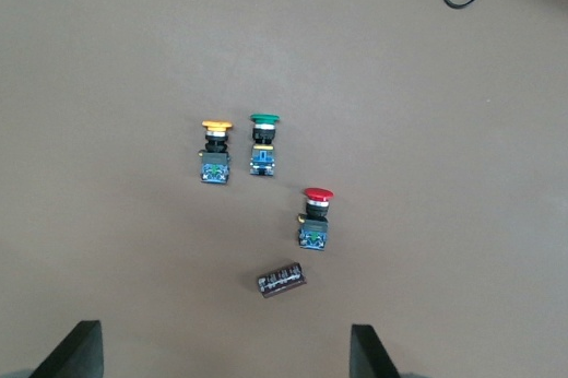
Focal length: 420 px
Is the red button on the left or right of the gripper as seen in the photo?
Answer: right
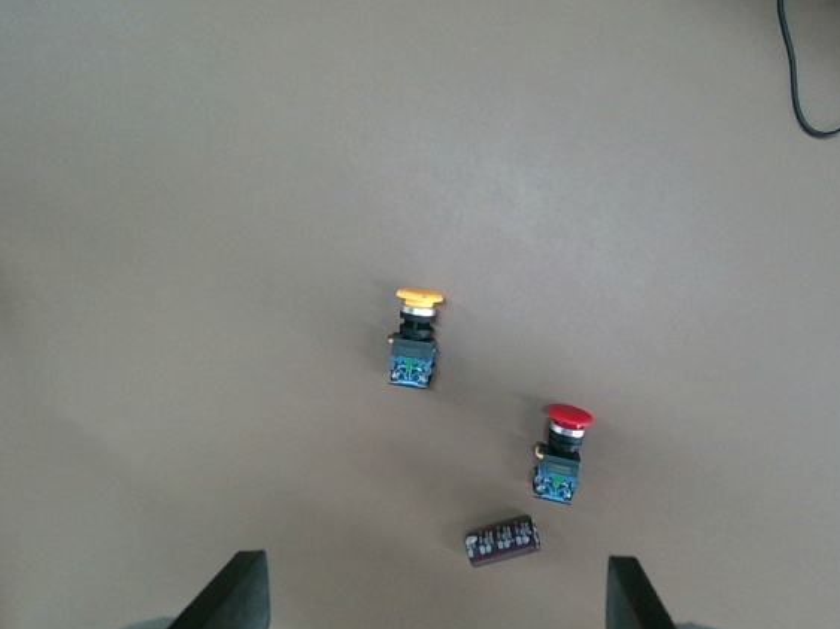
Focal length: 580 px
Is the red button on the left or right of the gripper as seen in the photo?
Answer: right
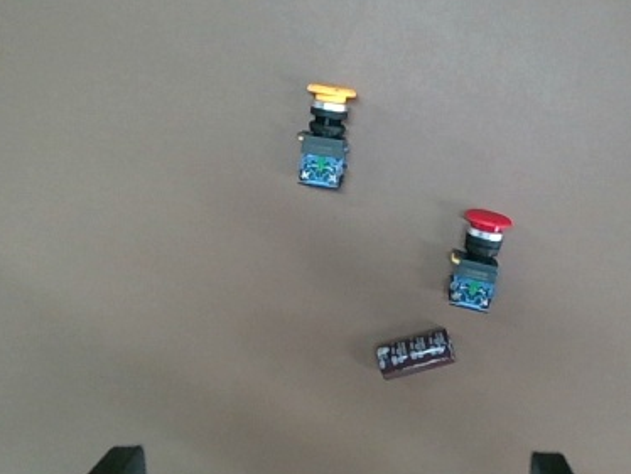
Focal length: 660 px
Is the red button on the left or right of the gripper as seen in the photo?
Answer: right
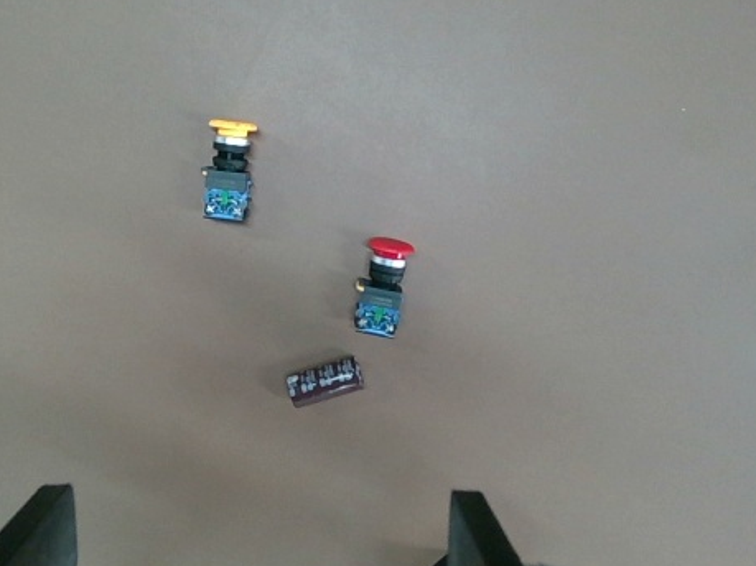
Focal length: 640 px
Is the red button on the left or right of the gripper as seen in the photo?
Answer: right
